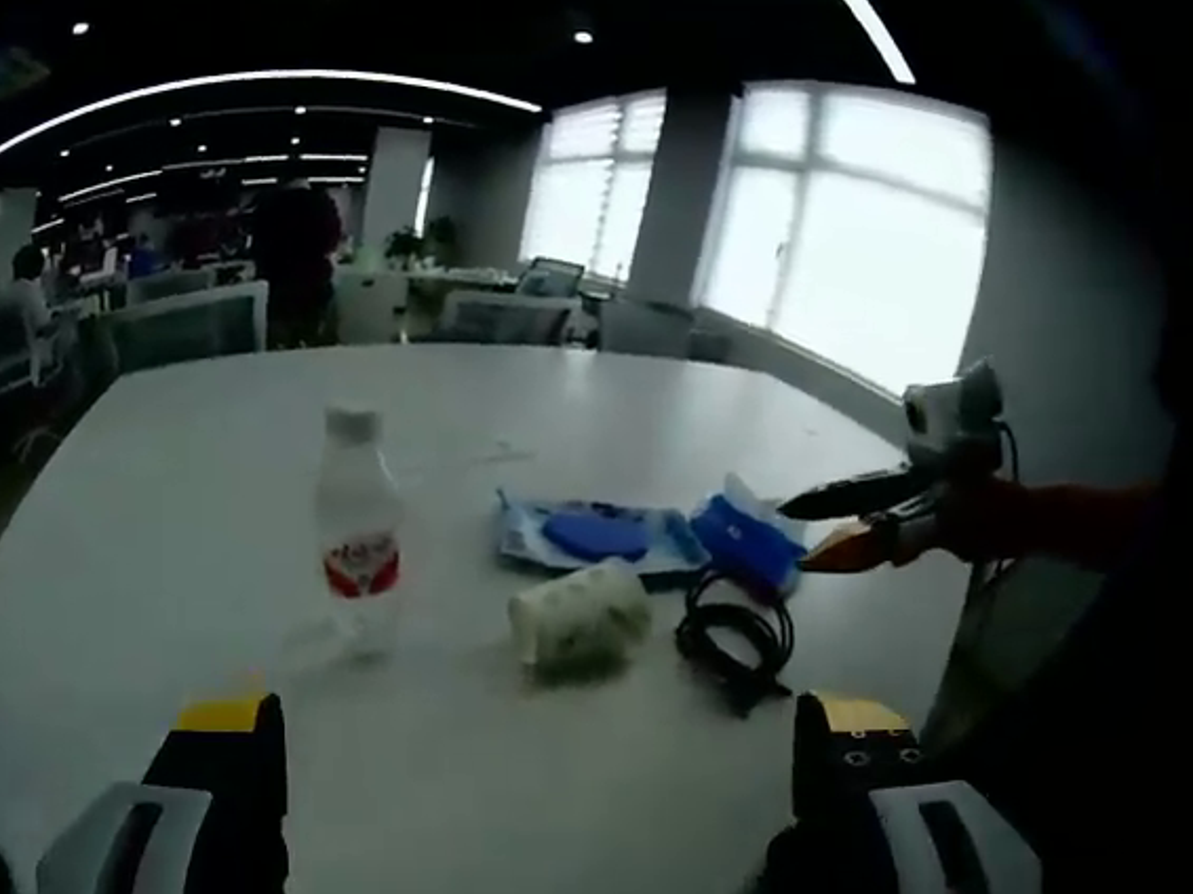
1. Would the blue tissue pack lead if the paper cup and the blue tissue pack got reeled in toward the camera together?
No
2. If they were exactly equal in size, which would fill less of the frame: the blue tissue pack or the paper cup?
The blue tissue pack
